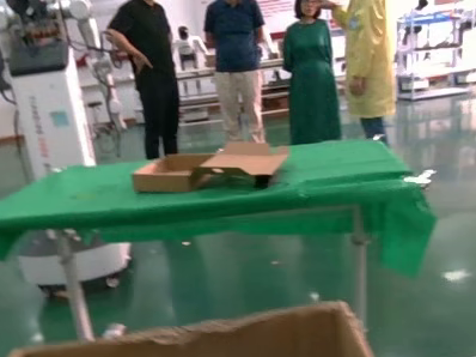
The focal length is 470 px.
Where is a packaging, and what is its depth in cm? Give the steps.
Location: (193, 174)
Edges: (134, 172), (284, 162)
Size in pixels = √((284 - 134)² + (172 - 162)²) = 150 px
True size ≈ 40.3 cm
Distance from the camera = focal length · true size / size in pixels = 470 · 40.3 / 150 = 126.3 cm
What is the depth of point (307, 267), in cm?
221.9
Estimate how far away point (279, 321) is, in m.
0.336
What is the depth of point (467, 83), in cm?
642.9
